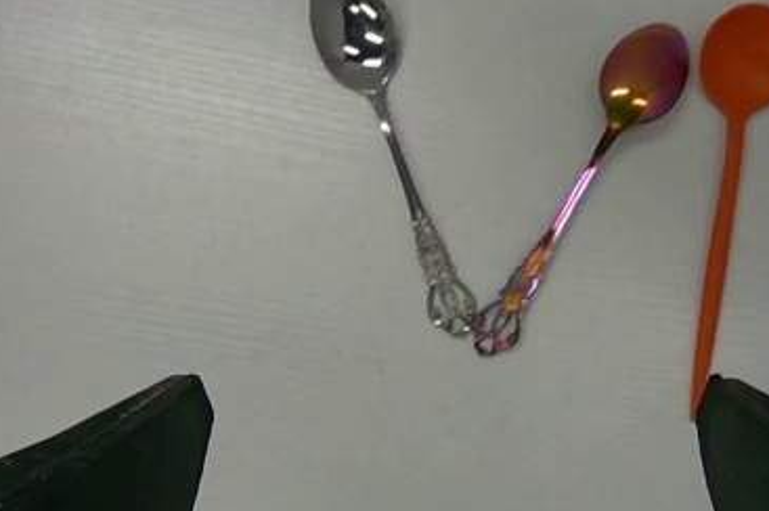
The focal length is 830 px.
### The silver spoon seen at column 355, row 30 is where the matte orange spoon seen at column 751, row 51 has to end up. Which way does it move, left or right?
left

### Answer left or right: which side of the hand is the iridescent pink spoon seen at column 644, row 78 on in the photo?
right

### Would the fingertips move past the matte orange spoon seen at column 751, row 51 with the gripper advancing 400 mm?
yes

